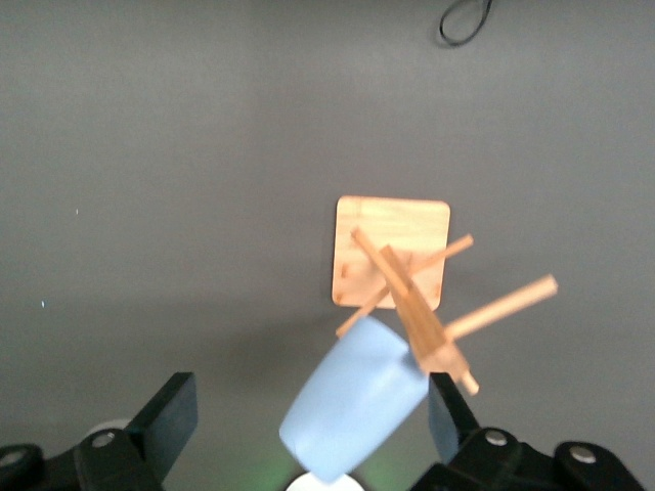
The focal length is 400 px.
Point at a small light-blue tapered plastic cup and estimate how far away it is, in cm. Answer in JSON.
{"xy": [366, 384], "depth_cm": 27.0}
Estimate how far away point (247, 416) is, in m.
0.641
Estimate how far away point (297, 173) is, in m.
0.563
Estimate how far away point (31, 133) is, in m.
0.559
